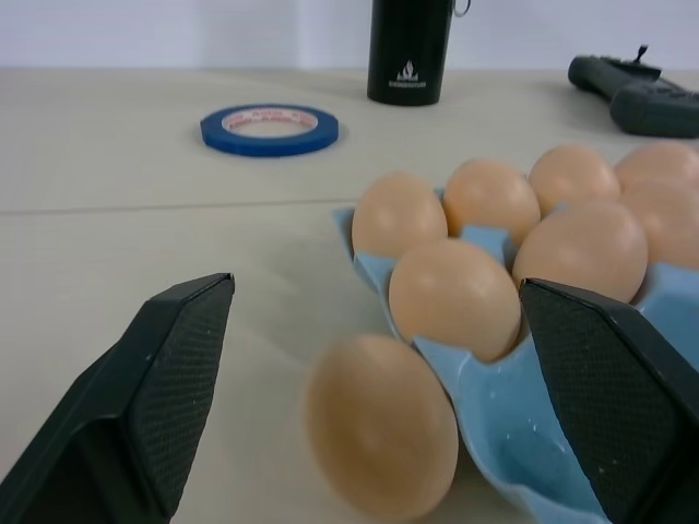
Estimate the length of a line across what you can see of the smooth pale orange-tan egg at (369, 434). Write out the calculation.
Physical size ≈ 3.9 cm
Opposite edges: (317, 461), (446, 397)
Apparent size = √((446 − 317)² + (461 − 397)²) = 144 px
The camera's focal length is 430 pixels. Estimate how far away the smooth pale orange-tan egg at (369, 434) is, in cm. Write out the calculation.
Depth = focal length × physical size ÷ apparent size = 430 × 3.9 ÷ 144 = 11.6 cm
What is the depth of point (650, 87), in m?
0.390
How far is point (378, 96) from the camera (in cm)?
46.2
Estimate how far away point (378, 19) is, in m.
0.426
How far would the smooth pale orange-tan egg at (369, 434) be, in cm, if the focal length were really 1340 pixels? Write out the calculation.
Depth = focal length × physical size ÷ apparent size = 1340 × 3.9 ÷ 144 = 36.3 cm
